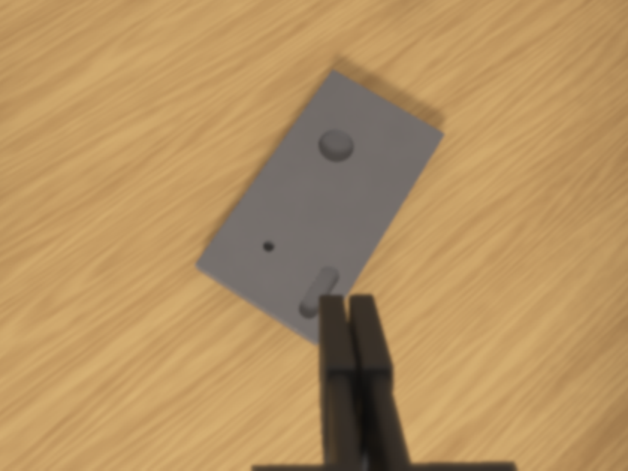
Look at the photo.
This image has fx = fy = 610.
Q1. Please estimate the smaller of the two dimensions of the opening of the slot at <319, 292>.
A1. 9 mm.

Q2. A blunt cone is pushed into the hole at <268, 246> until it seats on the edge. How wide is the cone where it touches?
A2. 5 mm.

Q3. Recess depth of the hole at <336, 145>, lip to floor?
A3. 6 mm.

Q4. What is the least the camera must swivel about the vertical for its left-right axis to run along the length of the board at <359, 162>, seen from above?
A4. 58 deg.

